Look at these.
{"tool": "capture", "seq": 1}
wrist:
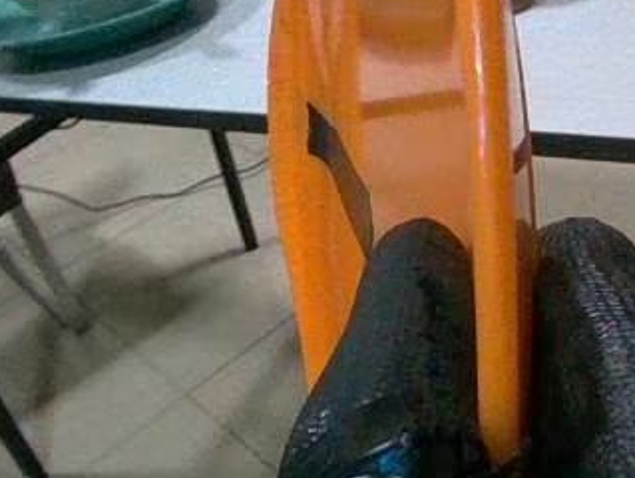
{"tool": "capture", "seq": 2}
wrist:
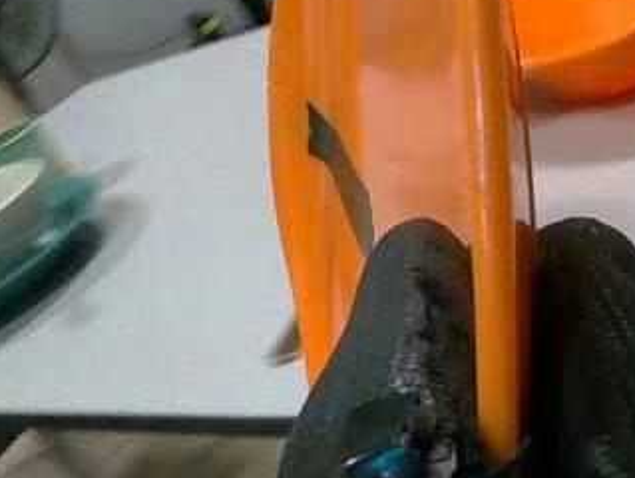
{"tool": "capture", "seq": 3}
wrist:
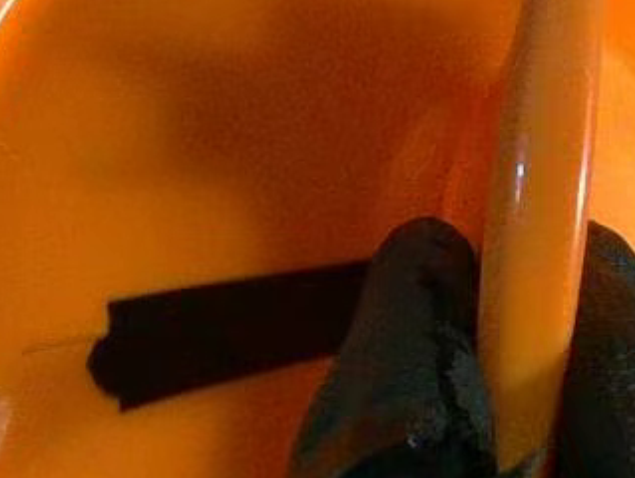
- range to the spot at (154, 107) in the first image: 0.545 meters.
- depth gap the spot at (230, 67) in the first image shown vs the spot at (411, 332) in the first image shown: 0.502 meters.
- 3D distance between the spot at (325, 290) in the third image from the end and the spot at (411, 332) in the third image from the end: 0.131 meters.
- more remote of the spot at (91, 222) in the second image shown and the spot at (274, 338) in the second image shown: The spot at (91, 222) in the second image shown.
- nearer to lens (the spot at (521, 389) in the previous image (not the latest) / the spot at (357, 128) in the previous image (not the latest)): The spot at (521, 389) in the previous image (not the latest).
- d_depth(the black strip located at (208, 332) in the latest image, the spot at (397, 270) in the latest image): 0.057 meters.
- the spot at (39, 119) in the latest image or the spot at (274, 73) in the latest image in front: The spot at (39, 119) in the latest image.
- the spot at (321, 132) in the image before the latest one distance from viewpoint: 0.195 meters.
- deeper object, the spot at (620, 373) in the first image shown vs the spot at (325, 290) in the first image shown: The spot at (325, 290) in the first image shown.
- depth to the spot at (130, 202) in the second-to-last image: 0.730 meters.
